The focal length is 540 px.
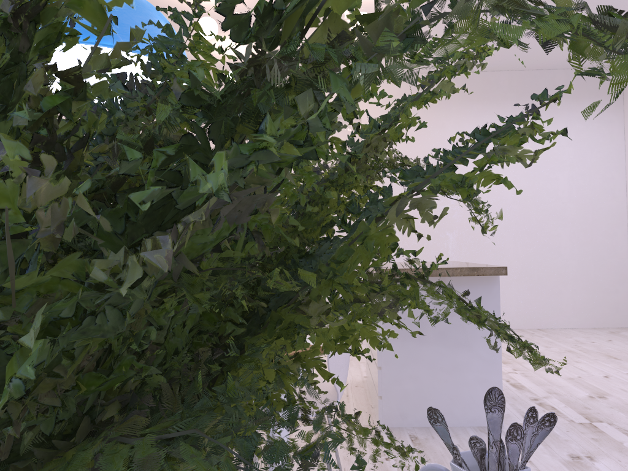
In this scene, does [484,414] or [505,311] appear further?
[505,311]

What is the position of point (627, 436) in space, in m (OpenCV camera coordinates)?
(1.53, 0.99, 2.66)

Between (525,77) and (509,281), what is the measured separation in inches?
91.2

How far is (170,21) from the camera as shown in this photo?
15.3 feet

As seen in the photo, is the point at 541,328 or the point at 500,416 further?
the point at 541,328

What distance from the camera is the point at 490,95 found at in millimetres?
6182

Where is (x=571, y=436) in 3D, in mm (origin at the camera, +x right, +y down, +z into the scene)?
(1274, 992, 2687)

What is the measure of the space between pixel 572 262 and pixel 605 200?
0.79 meters

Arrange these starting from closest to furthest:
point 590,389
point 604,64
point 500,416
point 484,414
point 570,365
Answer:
point 500,416 < point 484,414 < point 590,389 < point 570,365 < point 604,64

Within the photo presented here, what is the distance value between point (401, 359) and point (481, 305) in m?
0.51

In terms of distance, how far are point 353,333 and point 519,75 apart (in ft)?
21.8

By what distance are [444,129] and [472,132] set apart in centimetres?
624

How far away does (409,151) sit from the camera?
6198mm

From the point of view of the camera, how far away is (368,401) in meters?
3.37

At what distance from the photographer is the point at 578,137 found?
20.1 feet

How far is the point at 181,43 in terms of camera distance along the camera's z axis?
26 cm

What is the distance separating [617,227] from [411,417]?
4460mm

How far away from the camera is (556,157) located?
6.14 m

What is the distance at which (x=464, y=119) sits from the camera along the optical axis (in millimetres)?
6188

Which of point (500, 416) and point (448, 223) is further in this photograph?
point (448, 223)

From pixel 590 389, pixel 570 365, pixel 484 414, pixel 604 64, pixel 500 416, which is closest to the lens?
pixel 500 416

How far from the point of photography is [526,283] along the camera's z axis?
6.12 meters

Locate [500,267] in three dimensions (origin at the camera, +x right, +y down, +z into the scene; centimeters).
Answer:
(94, 16, 274)
